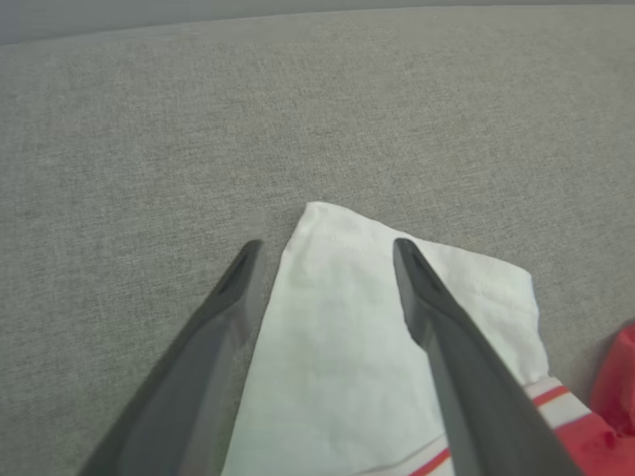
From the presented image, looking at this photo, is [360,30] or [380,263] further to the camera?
[360,30]

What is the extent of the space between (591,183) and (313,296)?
0.18m

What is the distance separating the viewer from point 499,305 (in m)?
0.15

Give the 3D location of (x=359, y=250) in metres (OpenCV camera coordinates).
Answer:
(0.019, 0.006, 0.151)

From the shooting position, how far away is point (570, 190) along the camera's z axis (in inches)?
7.34

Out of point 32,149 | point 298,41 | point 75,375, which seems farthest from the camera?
point 298,41

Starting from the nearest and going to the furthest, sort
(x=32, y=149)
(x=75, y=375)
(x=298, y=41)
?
(x=75, y=375)
(x=32, y=149)
(x=298, y=41)

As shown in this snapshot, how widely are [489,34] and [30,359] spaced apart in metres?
0.33

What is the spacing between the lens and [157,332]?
0.13 metres

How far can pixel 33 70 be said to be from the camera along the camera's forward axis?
0.517ft

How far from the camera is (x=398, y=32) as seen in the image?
0.686ft

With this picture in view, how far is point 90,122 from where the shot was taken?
151 mm

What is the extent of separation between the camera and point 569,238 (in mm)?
177

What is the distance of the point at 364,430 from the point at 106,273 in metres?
0.12

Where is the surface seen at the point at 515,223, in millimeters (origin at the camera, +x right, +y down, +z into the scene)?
(107, -8, 173)

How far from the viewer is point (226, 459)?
0.12 metres

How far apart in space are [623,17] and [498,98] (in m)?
0.22

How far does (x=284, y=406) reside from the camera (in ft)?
0.43

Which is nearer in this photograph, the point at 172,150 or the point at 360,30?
the point at 172,150

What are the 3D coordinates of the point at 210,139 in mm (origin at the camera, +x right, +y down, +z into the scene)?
(-53, -49, 158)

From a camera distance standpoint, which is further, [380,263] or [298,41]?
[298,41]

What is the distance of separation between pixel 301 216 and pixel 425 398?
0.320ft

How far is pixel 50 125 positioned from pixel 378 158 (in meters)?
0.16
